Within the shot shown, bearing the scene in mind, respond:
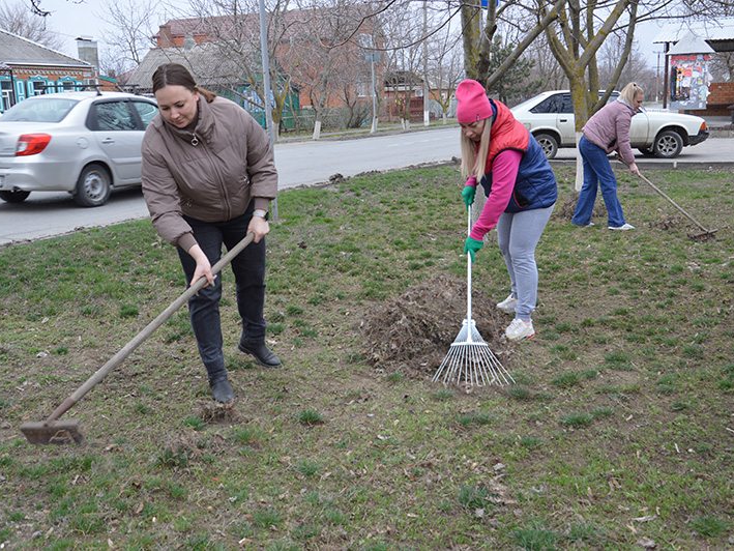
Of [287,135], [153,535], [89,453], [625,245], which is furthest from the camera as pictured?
[287,135]

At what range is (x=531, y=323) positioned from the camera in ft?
16.6

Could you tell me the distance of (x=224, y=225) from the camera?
395 centimetres

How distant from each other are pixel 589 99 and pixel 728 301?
5.75 meters

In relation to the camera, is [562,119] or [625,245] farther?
[562,119]

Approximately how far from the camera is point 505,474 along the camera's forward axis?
3.20 metres

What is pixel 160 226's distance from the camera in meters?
3.53

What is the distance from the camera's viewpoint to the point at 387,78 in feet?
128

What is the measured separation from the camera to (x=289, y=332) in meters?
5.20

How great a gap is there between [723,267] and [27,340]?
610 cm

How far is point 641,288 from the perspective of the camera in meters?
5.98

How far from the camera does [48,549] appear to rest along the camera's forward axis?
2.71m

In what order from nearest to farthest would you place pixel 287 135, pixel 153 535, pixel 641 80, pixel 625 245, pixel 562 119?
pixel 153 535 → pixel 625 245 → pixel 562 119 → pixel 287 135 → pixel 641 80

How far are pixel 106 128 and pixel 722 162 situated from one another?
11357mm

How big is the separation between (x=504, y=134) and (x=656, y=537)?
104 inches

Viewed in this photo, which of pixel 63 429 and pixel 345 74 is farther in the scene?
pixel 345 74

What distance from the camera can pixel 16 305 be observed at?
5651 mm

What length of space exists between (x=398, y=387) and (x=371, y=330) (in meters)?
0.77

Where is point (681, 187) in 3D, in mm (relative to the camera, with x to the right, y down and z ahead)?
(5070, -1409, 10684)

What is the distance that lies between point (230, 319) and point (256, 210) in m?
1.80

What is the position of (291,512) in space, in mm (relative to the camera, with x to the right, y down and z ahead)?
(-335, 1048, 2954)

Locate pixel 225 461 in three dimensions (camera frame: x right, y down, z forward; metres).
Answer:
(-0.71, 0.93, 3.34)
